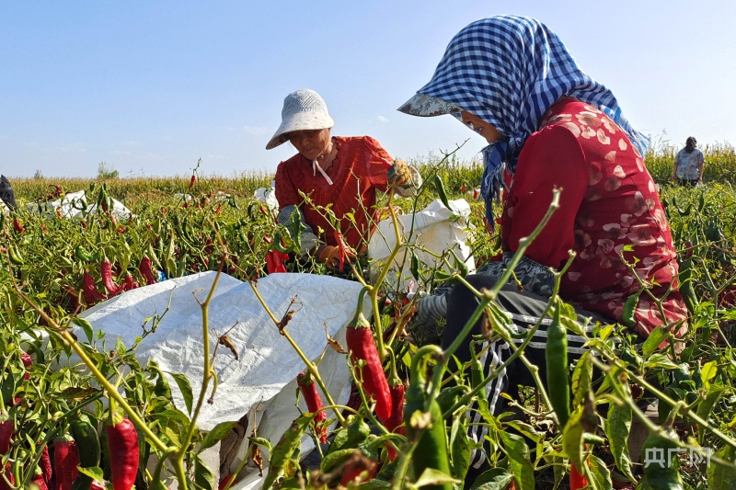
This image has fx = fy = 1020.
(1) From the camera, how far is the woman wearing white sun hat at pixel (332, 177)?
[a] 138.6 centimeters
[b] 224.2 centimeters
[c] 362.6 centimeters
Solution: c
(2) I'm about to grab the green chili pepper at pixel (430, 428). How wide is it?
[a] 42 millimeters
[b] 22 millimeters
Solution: a
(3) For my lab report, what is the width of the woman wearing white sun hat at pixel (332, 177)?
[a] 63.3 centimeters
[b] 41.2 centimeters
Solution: b
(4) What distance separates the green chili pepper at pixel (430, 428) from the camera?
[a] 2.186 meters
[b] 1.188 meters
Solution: b
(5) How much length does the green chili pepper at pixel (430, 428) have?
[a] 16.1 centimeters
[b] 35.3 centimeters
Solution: a
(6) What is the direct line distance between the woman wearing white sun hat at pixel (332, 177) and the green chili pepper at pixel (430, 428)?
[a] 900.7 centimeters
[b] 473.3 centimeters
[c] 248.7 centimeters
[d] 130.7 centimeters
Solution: c
